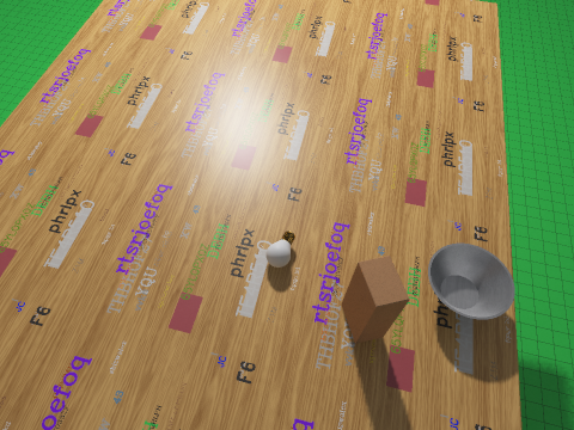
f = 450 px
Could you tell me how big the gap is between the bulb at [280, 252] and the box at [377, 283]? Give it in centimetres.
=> 8.8 cm
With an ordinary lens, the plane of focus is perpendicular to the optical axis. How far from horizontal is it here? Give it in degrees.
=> 34°
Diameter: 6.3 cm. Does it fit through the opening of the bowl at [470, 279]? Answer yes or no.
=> yes
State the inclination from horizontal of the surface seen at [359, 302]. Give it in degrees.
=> 90°
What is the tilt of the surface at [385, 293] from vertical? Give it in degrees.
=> 90°
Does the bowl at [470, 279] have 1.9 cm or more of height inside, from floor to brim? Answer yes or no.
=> yes
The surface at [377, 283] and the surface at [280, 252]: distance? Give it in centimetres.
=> 15.7 cm
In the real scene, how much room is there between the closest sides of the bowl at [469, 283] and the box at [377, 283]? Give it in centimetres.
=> 6.7 cm
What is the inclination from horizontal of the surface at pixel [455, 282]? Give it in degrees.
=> 1°
